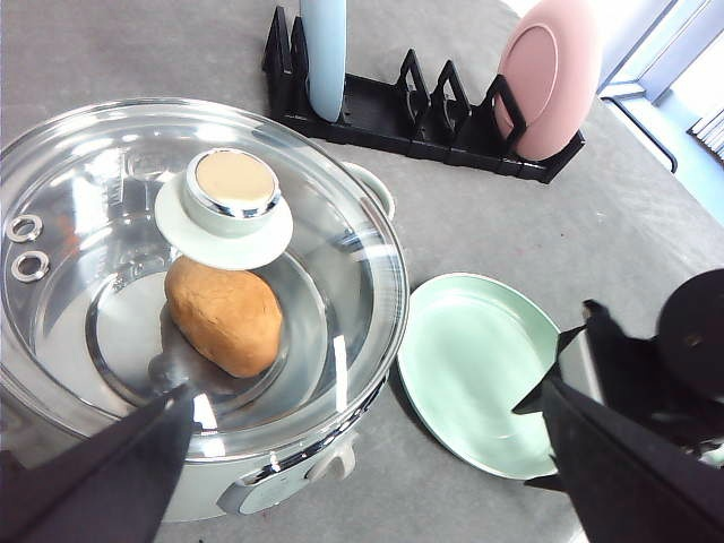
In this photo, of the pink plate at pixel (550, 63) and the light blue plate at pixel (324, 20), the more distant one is the pink plate.
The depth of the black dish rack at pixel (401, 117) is 68.6 centimeters.
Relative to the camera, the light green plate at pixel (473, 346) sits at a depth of 51.7 centimeters.
